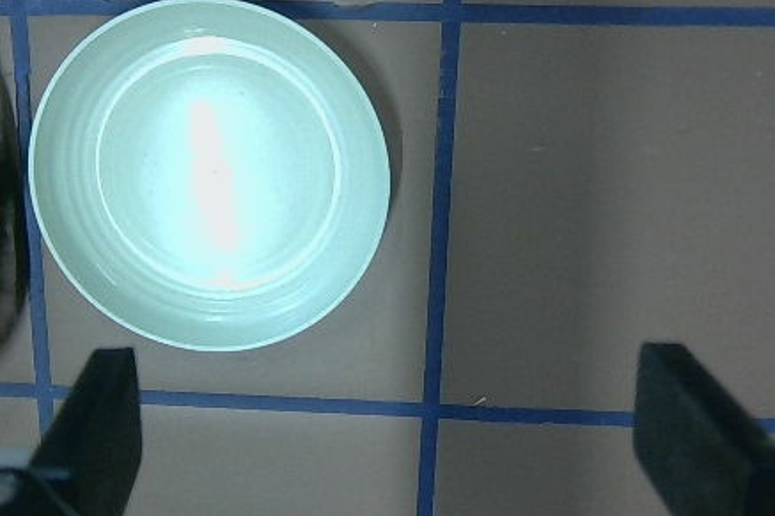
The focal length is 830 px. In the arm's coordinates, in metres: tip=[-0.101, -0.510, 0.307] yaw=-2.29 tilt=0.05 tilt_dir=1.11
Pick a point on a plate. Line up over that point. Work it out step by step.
Plate: at (211, 174)
Going straight down, the gripper lands at: (384, 112)
Gap right in the picture ≈ -0.097 m
Gap up in the picture ≈ -0.034 m
Picture right, in the arm's axes = (cos(yaw), sin(yaw)) = (cos(-2.29), sin(-2.29)) = (-0.659, -0.752)
Picture up, in the arm's axes = (-sin(yaw), cos(yaw)) = (0.752, -0.659)
Move = gap right · picture right + gap up · picture up = -0.097 · (-0.659, -0.752) + (-0.034) · (0.752, -0.659) = (0.038, 0.095) m
New position = tip + move = (-0.101, -0.510) + (0.038, 0.095) = (-0.063, -0.415) m
Distance to move = √(0.038² + 0.095²) = 0.102 m
Lined up already (within 0.02 m)? 0.102 ≥ 0.02, so no
